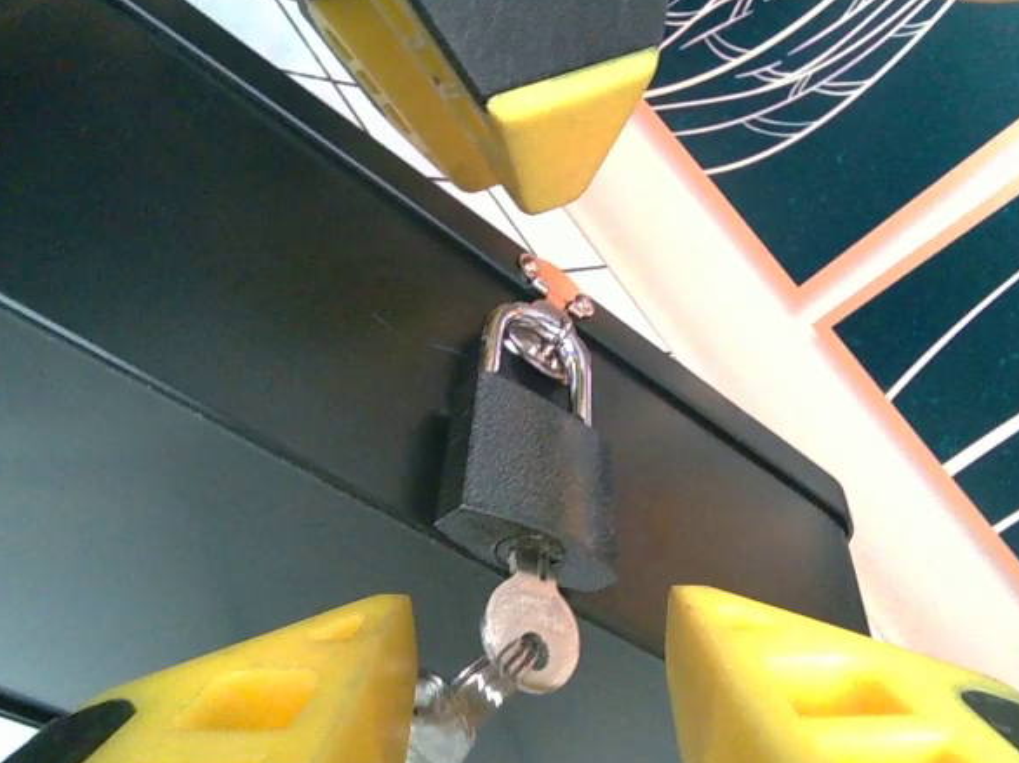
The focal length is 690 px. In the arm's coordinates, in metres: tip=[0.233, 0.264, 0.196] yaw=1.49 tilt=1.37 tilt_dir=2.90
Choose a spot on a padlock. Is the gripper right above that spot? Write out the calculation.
Padlock: pixel (529, 473)
Where the gripper would land: (496, 653)
Error right in the picture ≈ -0.002 m
Error up in the picture ≈ 0.025 m
Picture right, in the arm's axes = (cos(yaw), sin(yaw)) = (cos(1.49), sin(1.49)) = (0.081, 0.997)
Picture up, in the arm's axes = (-sin(yaw), cos(yaw)) = (-0.997, 0.081)
Move = error right × picture right + error up × picture up = -0.002 × (0.081, 0.997) + 0.025 × (-0.997, 0.081) = (-0.025, 0.000) m
New position = tip + move = (0.233, 0.264) + (-0.025, 0.000) = (0.208, 0.264) m
Distance to move = √((-0.025)² + 0.000²) = 0.025 m
Lined up (within 0.02 m)? 0.025 ≥ 0.02, so no
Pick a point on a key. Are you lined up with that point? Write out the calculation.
Key: pixel (529, 612)
Where the gripper would land: (496, 653)
Error right in the picture ≈ 0.004 m
Error up in the picture ≈ 0.006 m
Picture right, in the arm's axes = (cos(yaw), sin(yaw)) = (cos(1.49), sin(1.49)) = (0.081, 0.997)
Picture up, in the arm's axes = (-sin(yaw), cos(yaw)) = (-0.997, 0.081)
Move = error right × picture right + error up × picture up = 0.004 × (0.081, 0.997) + 0.006 × (-0.997, 0.081) = (-0.006, 0.004) m
New position = tip + move = (0.233, 0.264) + (-0.006, 0.004) = (0.227, 0.268) m
Distance to move = √((-0.006)² + 0.004²) = 0.007 m
Lined up (within 0.02 m)? 0.007 < 0.02, so yes
